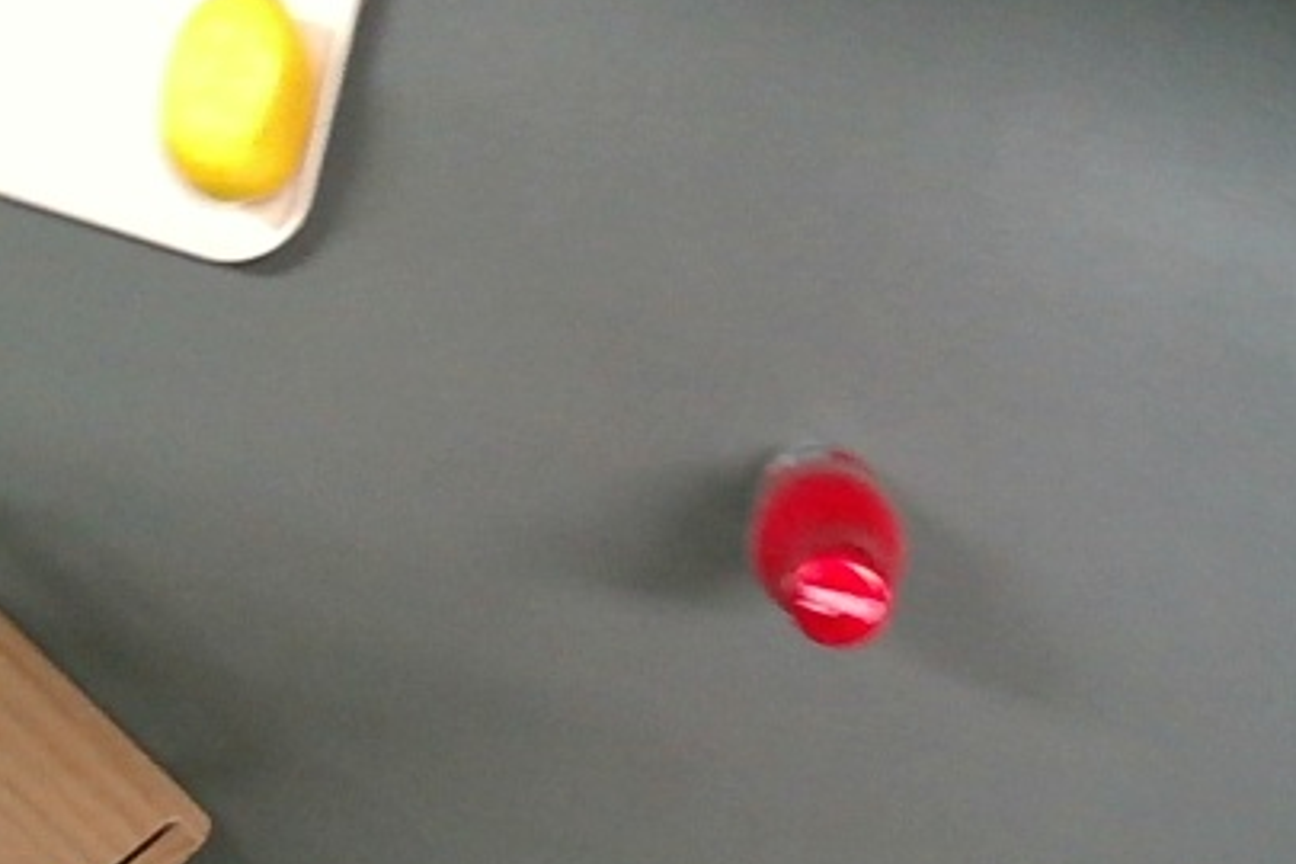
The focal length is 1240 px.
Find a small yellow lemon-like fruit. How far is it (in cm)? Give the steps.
Pixel: (241, 75)
Opposite edges: (164, 92), (315, 92)
Size in pixels = 315 - 164 = 151 px
True size ~ 5.5 cm
Distance = focal length * true size / size in pixels = 1240 * 5.5 / 151 = 45.2 cm
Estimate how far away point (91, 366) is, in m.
0.528
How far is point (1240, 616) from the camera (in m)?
0.542
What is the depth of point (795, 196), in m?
0.510
